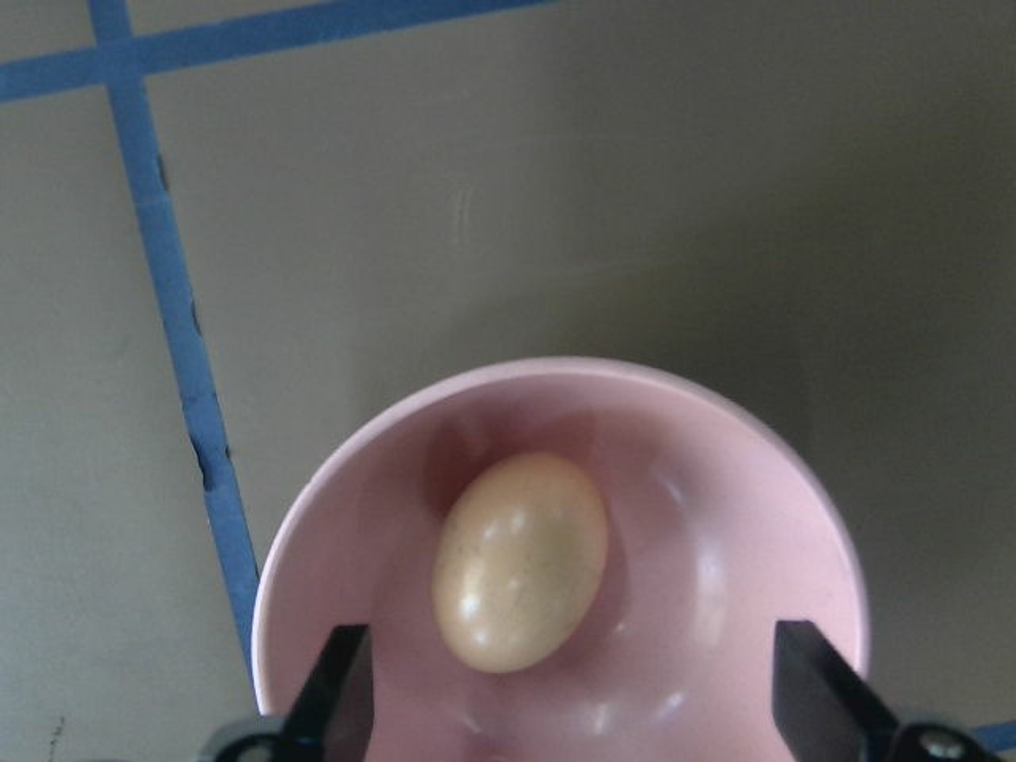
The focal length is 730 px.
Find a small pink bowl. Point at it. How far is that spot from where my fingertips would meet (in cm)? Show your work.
Where the fingertips would meet: pixel (569, 647), depth ≈ 16.0 cm
Small pink bowl: pixel (727, 538), depth ≈ 18.8 cm
Forward = object depth − fingertip depth = 18.8 − 16.0 = 2.8 cm
Right of the fingertips ≈ 4.3 cm
Down from the fingertips ≈ -1.8 cm
Total distance = √(forward² + right² + down²) = √(2.8² + 4.3² + (-1.8)²) = 5.4 cm
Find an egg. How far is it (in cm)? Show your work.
Position in the image: (519, 559)
Edges: (492, 671), (547, 453)
Apparent size = √((547 − 492)² + (671 − 453)²) = 225 px
Real size ≈ 5.7 cm
Depth = focal length × real size / apparent size = 730 × 5.7 / 225 = 18.5 cm
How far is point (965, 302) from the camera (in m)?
0.20
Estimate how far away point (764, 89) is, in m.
0.19
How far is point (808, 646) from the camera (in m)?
0.14
